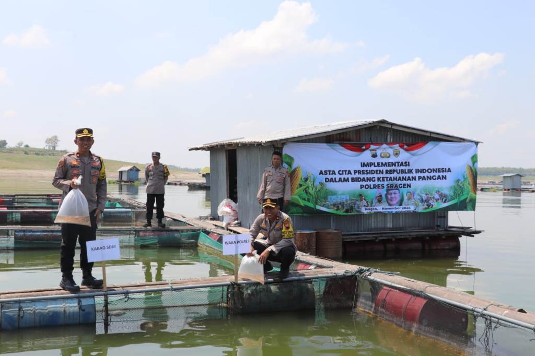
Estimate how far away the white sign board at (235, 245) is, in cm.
692.6
